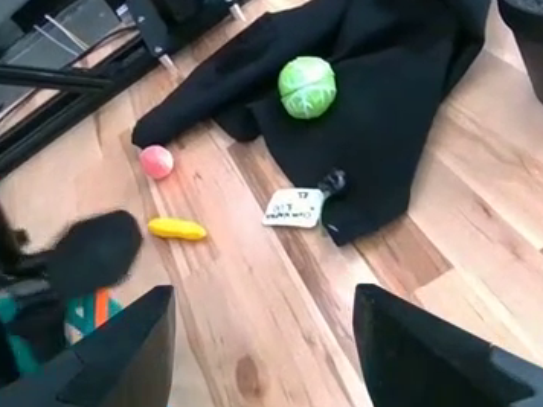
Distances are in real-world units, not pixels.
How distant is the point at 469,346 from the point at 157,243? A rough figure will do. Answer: 397 millimetres
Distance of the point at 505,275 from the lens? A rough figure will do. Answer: 310 millimetres
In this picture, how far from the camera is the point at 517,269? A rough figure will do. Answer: 310 millimetres
